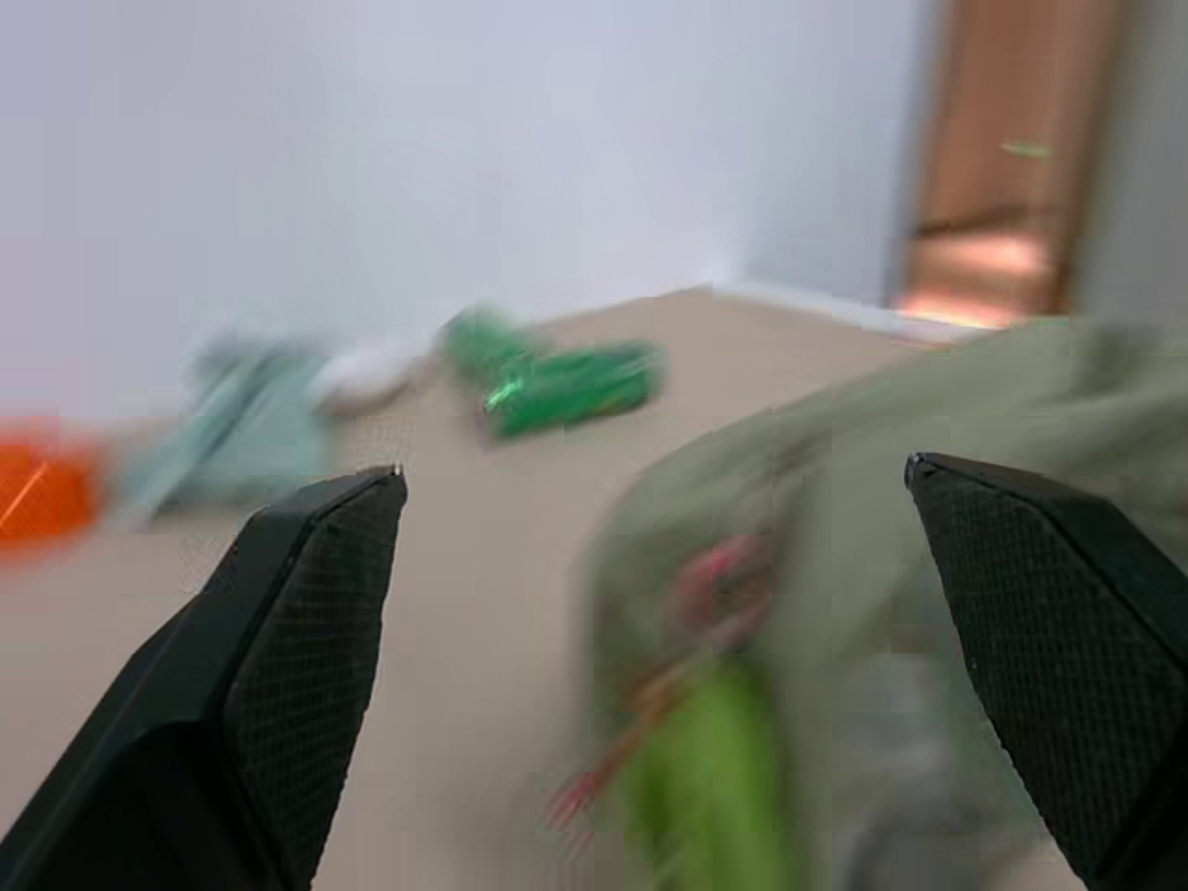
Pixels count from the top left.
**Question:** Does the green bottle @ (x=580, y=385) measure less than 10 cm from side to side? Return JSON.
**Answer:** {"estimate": true}

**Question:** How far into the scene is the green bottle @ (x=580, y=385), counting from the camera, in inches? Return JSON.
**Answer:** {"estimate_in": 22.4}

